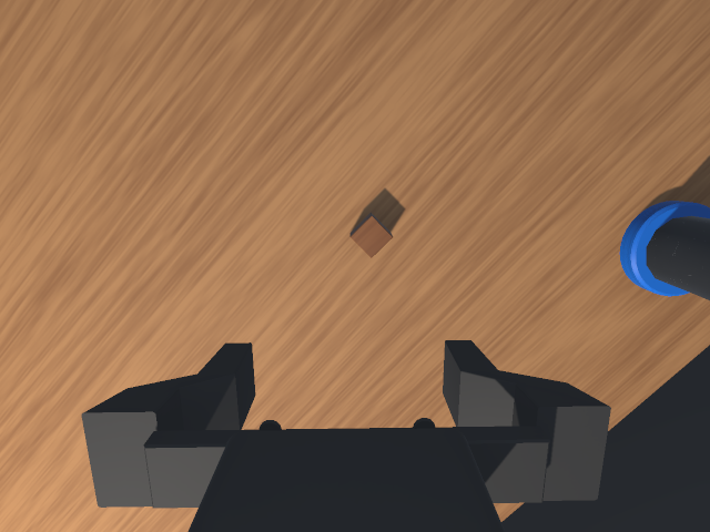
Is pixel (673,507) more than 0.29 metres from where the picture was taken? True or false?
true
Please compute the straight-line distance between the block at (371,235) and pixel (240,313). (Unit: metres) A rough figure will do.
0.16 metres
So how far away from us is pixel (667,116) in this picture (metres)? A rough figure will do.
0.39 metres
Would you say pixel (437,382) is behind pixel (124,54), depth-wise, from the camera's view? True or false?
true
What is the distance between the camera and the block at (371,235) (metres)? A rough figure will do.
0.38 metres
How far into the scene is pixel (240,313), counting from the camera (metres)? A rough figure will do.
0.43 metres
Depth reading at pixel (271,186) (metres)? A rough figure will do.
0.40 metres
